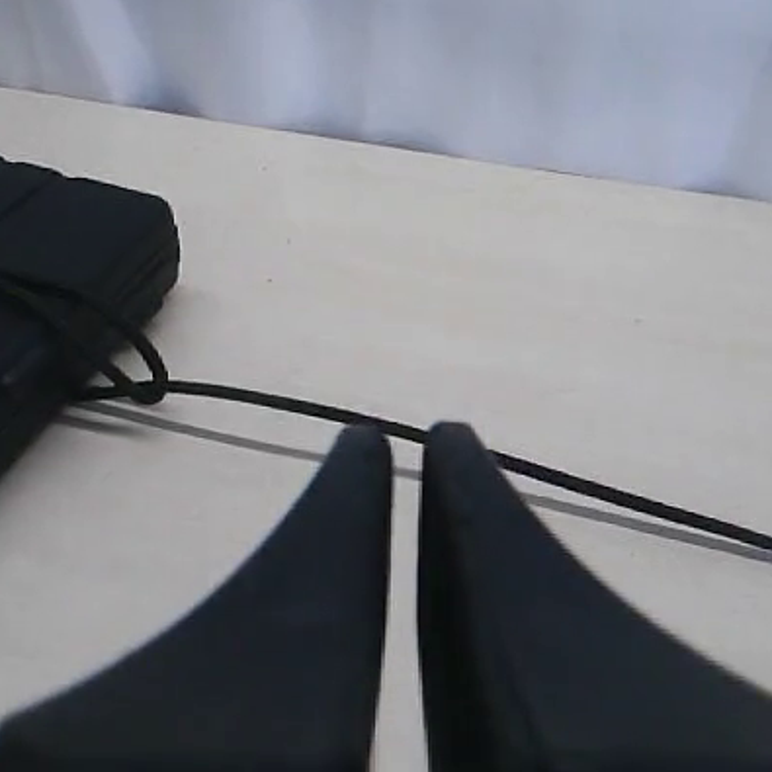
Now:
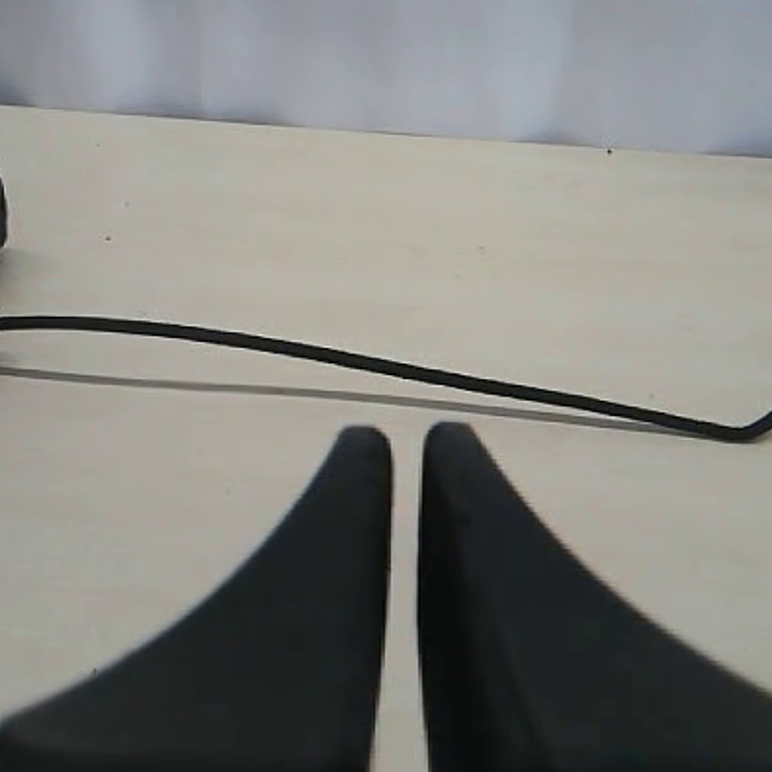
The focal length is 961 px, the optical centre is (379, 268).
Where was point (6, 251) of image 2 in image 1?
[176, 289]
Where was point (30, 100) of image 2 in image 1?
[201, 110]
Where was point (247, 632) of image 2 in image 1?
on the gripper
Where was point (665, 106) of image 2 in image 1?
out of view
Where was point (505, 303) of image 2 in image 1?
[660, 394]
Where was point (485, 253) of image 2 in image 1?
[643, 328]
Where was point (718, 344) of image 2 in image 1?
out of view
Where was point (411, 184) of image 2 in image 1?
[570, 235]
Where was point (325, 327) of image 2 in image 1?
[474, 405]
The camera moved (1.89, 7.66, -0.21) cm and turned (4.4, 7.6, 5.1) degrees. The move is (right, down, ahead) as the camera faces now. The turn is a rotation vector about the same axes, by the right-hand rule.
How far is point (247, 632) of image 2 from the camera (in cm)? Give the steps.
In image 1: it moves with the camera, so can't triangulate
Estimated depth ≈ 6.9 cm
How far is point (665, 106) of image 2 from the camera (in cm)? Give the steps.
In image 1: out of view, so can't triangulate
Estimated depth ≈ 68.9 cm
